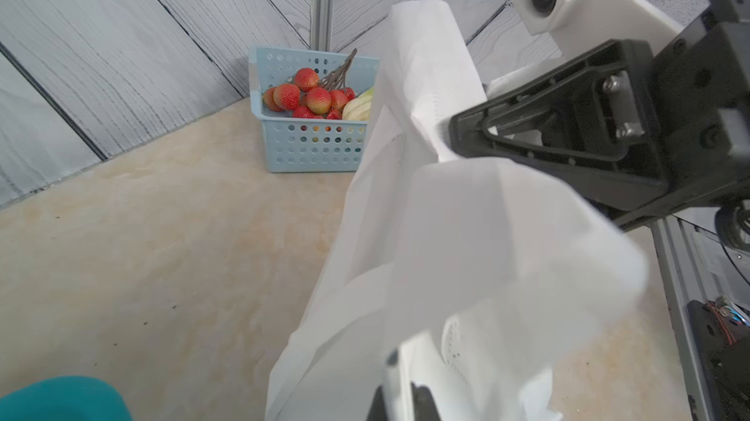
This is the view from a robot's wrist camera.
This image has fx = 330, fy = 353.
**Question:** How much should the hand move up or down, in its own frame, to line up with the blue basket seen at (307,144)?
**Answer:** 1.6 in down

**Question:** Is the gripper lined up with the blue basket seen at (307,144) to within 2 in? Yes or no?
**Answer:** No

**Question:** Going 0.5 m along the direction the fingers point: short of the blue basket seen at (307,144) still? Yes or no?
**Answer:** No

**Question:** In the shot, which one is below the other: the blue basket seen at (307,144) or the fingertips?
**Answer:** The fingertips

